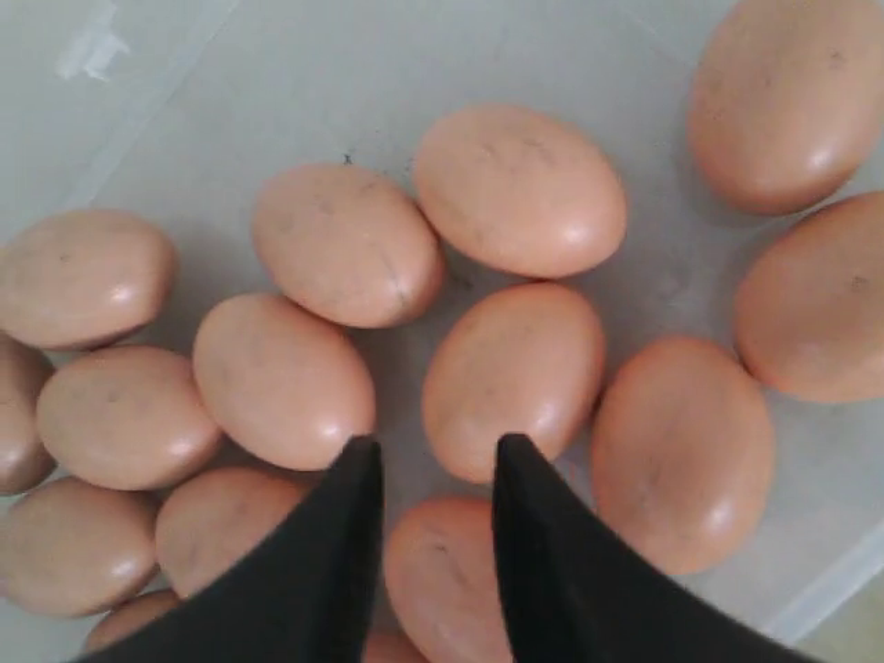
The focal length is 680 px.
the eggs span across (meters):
0.041
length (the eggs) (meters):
0.058
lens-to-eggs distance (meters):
0.163
